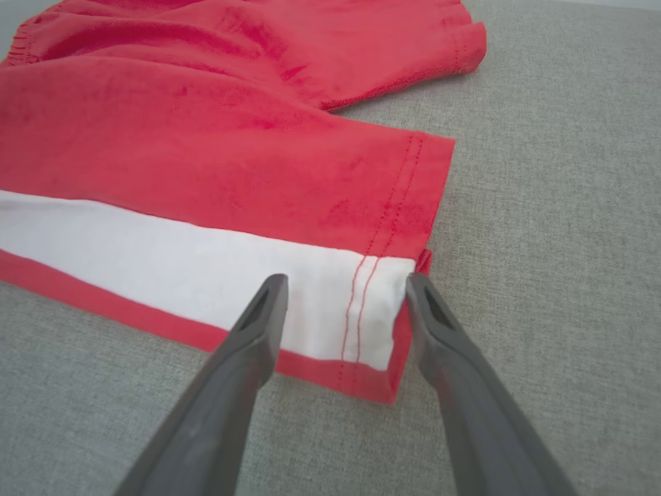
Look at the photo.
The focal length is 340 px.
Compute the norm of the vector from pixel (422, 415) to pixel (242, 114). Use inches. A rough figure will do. 6 inches
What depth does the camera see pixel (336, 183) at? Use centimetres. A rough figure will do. 14 centimetres
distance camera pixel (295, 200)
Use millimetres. 142 millimetres
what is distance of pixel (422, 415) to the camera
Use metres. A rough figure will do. 0.11 metres
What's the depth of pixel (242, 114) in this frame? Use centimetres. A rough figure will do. 16 centimetres
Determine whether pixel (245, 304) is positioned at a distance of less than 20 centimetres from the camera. yes
